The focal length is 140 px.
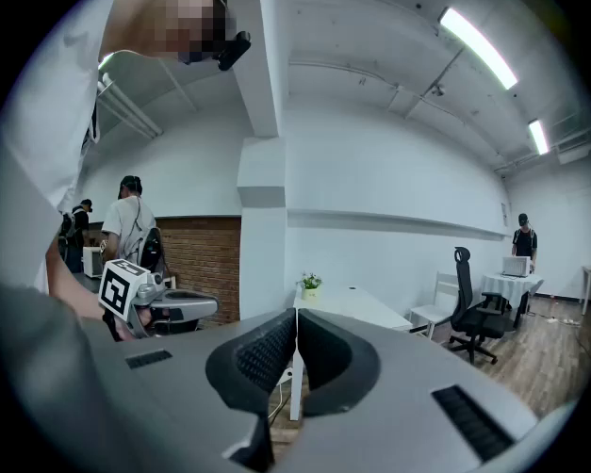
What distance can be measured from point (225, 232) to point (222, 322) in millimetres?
1037

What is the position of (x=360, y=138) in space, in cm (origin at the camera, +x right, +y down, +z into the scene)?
(74.8, -113.0, 137.8)

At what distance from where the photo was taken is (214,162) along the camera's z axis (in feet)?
4.491

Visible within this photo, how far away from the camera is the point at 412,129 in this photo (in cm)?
140.3

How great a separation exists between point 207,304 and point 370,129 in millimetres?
2145

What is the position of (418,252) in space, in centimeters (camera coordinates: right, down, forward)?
(151.5, 20.2, 143.7)

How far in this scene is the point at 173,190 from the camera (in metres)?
1.345

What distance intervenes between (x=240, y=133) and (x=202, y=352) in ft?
6.316

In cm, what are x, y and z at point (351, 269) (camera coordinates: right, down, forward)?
(58.3, 34.1, 141.9)

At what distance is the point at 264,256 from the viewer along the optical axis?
1.239 metres

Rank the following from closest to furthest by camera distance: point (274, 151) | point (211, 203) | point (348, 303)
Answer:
1. point (348, 303)
2. point (274, 151)
3. point (211, 203)

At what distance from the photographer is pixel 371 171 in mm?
1348

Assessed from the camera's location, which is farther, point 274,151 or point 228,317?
point 228,317

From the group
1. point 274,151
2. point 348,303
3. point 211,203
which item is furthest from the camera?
point 211,203

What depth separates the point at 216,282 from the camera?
4.650 feet

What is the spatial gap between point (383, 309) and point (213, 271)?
5.266 feet

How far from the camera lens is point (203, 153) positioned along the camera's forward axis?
1380 mm

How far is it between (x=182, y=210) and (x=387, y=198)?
7.321 feet

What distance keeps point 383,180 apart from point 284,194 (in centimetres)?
108.4

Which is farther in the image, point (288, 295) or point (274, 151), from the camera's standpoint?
point (288, 295)

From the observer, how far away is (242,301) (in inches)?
47.68

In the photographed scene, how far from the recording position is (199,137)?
1400 mm
